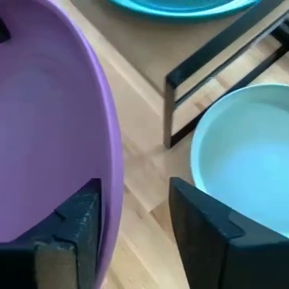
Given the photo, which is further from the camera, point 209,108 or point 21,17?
point 209,108

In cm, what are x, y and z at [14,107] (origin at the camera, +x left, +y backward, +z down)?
(8.0, -15.3, -2.3)

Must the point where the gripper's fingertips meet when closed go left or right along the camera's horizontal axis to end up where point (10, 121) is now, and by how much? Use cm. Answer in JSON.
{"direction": "left", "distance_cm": 8.1}

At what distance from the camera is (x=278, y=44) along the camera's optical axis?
36.5cm

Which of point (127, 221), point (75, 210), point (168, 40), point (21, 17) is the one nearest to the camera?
point (75, 210)

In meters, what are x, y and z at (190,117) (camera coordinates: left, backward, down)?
(-0.058, -0.346, -0.035)

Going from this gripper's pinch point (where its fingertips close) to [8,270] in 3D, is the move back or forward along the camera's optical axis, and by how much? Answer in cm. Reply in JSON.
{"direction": "back", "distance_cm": 7.6}

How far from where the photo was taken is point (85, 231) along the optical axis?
66 mm

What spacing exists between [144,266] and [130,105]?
0.201m

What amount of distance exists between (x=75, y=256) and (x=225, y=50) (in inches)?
6.16

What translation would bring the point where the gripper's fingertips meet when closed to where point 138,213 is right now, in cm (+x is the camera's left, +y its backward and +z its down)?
(0.6, -21.2, 6.5)

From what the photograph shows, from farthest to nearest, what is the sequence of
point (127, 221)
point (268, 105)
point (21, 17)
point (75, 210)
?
point (268, 105) → point (127, 221) → point (21, 17) → point (75, 210)

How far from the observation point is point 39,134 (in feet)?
0.469

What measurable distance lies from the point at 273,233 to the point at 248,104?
0.300 m

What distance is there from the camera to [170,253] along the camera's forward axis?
310mm

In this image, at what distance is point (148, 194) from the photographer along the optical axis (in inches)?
12.83

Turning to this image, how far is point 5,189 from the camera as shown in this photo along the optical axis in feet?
0.497

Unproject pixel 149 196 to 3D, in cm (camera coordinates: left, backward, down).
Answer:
(-0.5, -32.5, 6.4)

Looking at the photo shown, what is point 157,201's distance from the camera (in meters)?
0.324

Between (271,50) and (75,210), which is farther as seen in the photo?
(271,50)

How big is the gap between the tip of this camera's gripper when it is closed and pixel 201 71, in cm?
10.0

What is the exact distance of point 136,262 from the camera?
0.308 m

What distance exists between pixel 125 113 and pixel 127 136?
32 millimetres

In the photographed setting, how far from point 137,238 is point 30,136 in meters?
0.213

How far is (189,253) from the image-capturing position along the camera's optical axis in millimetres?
87

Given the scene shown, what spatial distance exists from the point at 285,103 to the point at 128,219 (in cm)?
23.8
